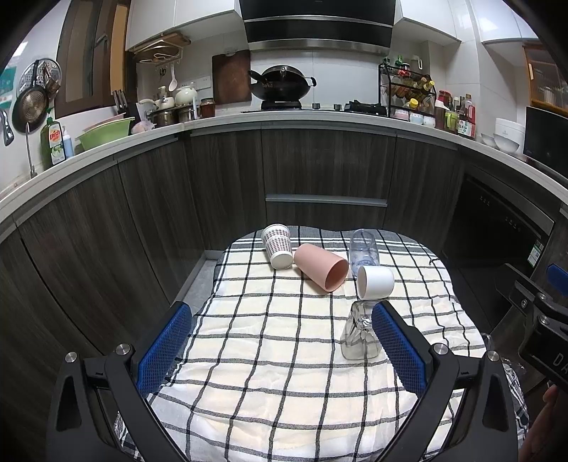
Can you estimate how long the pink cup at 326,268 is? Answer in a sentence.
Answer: It's 12.3 cm long.
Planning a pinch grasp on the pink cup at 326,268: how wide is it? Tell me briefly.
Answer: Around 6.8 cm across.
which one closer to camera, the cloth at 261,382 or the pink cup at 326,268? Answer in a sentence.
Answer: I'd say the cloth.
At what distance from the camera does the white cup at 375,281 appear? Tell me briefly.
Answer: About 38.2 cm.
